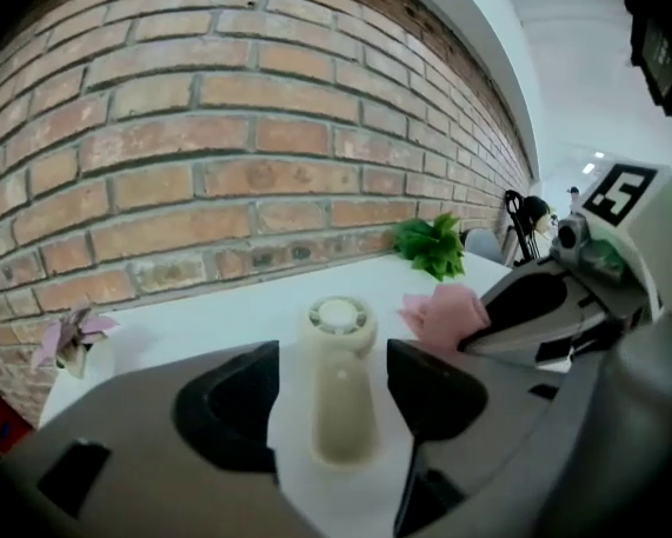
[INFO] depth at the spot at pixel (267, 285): 0.26 m
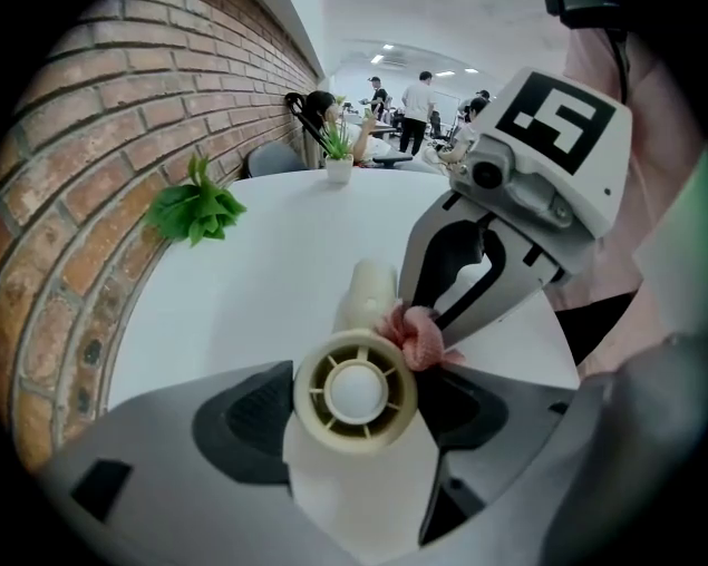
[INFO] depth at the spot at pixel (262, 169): 0.42 m
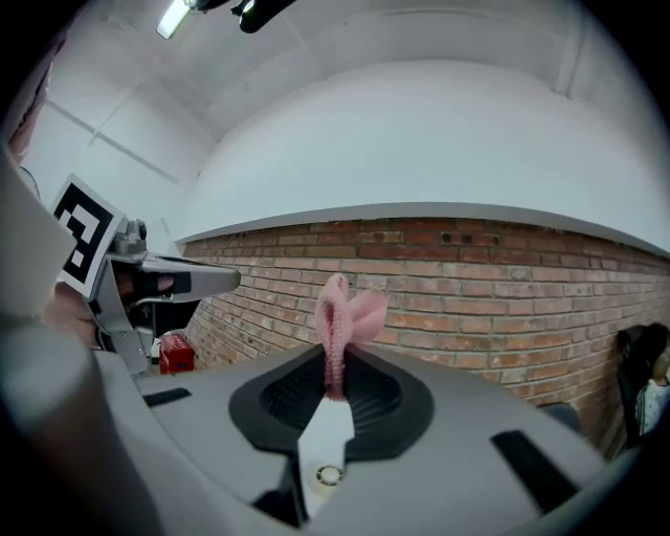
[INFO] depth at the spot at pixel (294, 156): 0.70 m
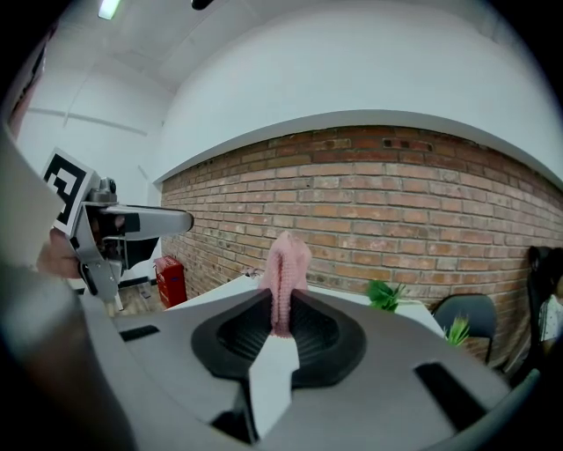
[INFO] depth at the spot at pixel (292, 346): 0.25 m
